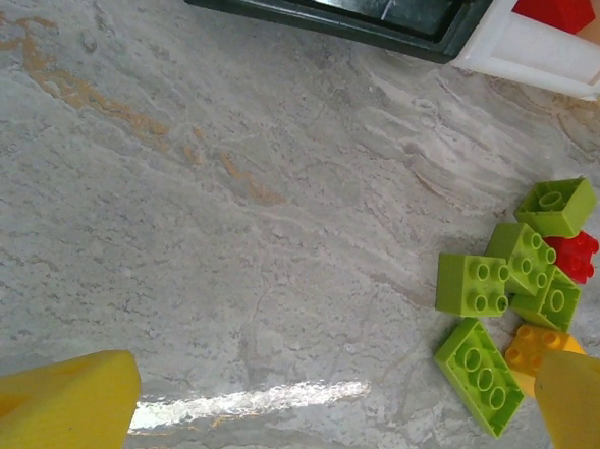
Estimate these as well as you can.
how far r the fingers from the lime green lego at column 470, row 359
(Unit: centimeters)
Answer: The lime green lego at column 470, row 359 lies roughly 15.3 centimeters from the fingertips.
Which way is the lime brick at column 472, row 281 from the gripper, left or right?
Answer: In this image, the lime brick at column 472, row 281 sits on the gripper's right.
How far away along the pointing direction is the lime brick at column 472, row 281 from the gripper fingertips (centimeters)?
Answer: Only counting the approach direction, the lime brick at column 472, row 281 is forward of the fingertip plane by 10.4 centimeters.
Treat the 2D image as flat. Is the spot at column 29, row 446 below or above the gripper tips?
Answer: In the 2D image, the spot at column 29, row 446 is below the gripper tips.
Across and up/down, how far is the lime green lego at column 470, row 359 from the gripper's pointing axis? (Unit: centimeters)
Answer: To line the gripper up with the lime green lego at column 470, row 359 in its own frame, it should move 7.4 centimeters right and 9.1 centimeters down.
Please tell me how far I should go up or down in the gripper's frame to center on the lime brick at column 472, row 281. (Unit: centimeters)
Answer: The TCP, moving up or down in the gripper's own frame to center on the lime brick at column 472, row 281, needs to go 4.3 centimeters down.
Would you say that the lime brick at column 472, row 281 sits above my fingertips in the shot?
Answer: Yes.
